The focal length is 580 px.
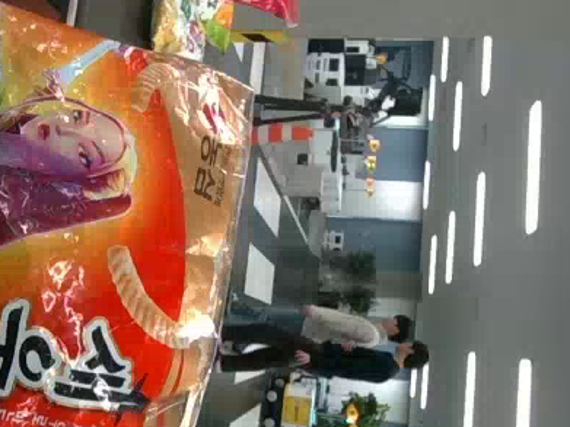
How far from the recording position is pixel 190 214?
8.50 inches

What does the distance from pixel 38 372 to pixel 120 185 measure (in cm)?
7.2

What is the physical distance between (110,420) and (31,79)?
0.406ft

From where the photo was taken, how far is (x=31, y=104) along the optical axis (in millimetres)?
192

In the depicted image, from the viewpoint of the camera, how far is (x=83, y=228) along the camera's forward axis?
7.82 inches

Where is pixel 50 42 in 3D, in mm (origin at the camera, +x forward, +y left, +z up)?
(197, 83, 60)

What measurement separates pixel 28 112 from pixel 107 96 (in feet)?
0.09

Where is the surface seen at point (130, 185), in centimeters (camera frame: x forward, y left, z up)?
(20.6, 5.6, 1.0)

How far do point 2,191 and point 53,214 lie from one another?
0.02 metres

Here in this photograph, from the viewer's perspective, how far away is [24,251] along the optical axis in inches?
7.52

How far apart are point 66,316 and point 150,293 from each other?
0.102ft

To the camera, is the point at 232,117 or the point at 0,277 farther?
the point at 232,117

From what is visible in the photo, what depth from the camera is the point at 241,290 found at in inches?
215.51

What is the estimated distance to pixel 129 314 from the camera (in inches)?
7.91

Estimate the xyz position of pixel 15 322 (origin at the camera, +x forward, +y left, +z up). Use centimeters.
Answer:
(18.7, 9.3, -3.8)

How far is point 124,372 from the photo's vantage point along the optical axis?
0.20 meters

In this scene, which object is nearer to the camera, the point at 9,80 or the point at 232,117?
the point at 9,80

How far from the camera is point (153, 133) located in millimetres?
212

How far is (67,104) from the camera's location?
0.648 feet
